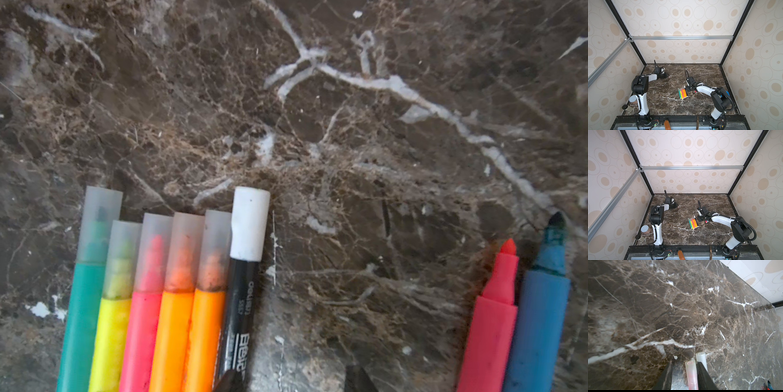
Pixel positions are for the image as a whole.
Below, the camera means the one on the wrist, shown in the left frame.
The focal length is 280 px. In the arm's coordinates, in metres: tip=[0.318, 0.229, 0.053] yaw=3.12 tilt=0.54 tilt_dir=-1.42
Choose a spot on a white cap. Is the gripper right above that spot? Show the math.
White cap: at (250, 223)
Spot straight below the gripper: (303, 342)
Gap right in the picture: about -0.024 m
Gap up in the picture: about 0.053 m
Picture right, in the arm's axes = (cos(yaw), sin(yaw)) = (cos(3.12), sin(3.12)) = (-1.000, 0.022)
Picture up, in the arm's axes = (-sin(yaw), cos(yaw)) = (-0.022, -1.000)
Move = gap right * picture right + gap up * picture up = -0.024 * (-1.000, 0.022) + 0.053 * (-0.022, -1.000) = (0.023, -0.054) m
New position = tip + move = (0.318, 0.229) + (0.023, -0.054) = (0.341, 0.175) m
Distance to move = sqrt(0.023^2 + (-0.054)^2) = 0.059 m
Lined up (within 0.02 m)? 0.059 >= 0.02, so no
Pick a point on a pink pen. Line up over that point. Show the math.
Pink pen: at (485, 364)
Spot straight below the gripper: (303, 342)
Gap right in the picture: about 0.077 m
Gap up in the picture: about -0.001 m
Picture right, in the arm's axes = (cos(yaw), sin(yaw)) = (cos(3.12), sin(3.12)) = (-1.000, 0.022)
Picture up, in the arm's axes = (-sin(yaw), cos(yaw)) = (-0.022, -1.000)
Move = gap right * picture right + gap up * picture up = 0.077 * (-1.000, 0.022) + (-0.001) * (-0.022, -1.000) = (-0.077, 0.003) m
New position = tip + move = (0.318, 0.229) + (-0.077, 0.003) = (0.241, 0.232) m
Distance to move = sqrt((-0.077)^2 + 0.003^2) = 0.077 m
Lined up before moving (within 0.02 m)? 0.077 >= 0.02, so no
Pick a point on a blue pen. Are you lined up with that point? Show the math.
Blue pen: at (531, 357)
Spot straight below the gripper: (303, 342)
Gap right in the picture: about 0.097 m
Gap up in the picture: about 0.001 m
Picture right, in the arm's axes = (cos(yaw), sin(yaw)) = (cos(3.12), sin(3.12)) = (-1.000, 0.022)
Picture up, in the arm's axes = (-sin(yaw), cos(yaw)) = (-0.022, -1.000)
Move = gap right * picture right + gap up * picture up = 0.097 * (-1.000, 0.022) + 0.001 * (-0.022, -1.000) = (-0.097, 0.001) m
New position = tip + move = (0.318, 0.229) + (-0.097, 0.001) = (0.221, 0.230) m
Distance to move = sqrt((-0.097)^2 + 0.001^2) = 0.097 m
Lined up (within 0.02 m)? 0.097 >= 0.02, so no
